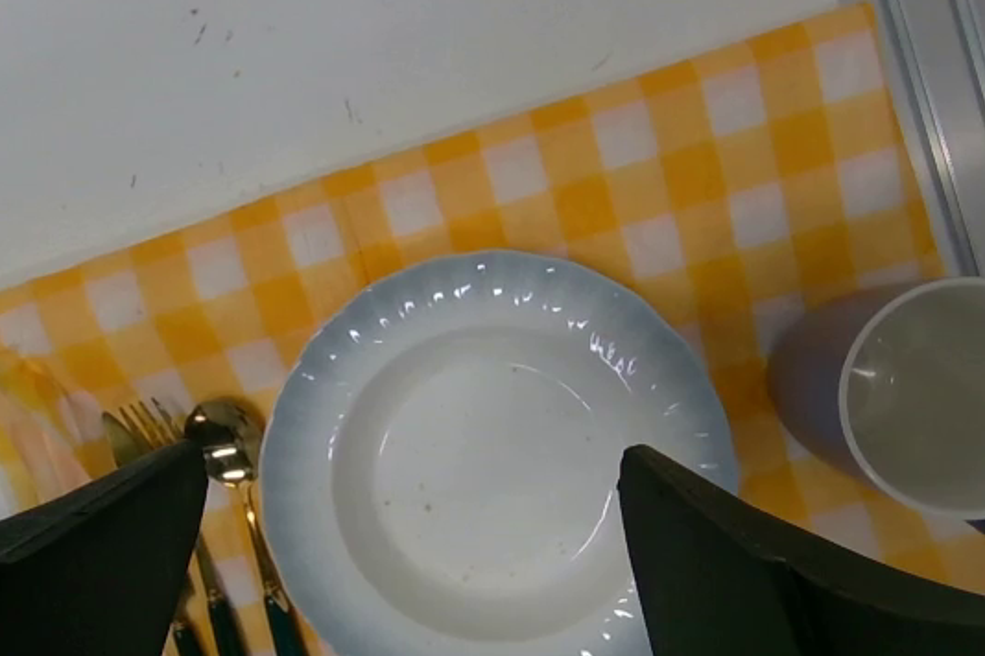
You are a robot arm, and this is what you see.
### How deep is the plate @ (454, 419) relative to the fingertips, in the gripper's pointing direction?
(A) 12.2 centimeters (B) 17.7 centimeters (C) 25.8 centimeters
A

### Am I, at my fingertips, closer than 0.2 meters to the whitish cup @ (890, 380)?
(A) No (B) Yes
A

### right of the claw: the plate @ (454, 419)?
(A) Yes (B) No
A

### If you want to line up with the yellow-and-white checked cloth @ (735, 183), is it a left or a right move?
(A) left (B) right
B

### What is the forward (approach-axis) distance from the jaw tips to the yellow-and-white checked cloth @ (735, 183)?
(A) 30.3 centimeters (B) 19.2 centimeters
B

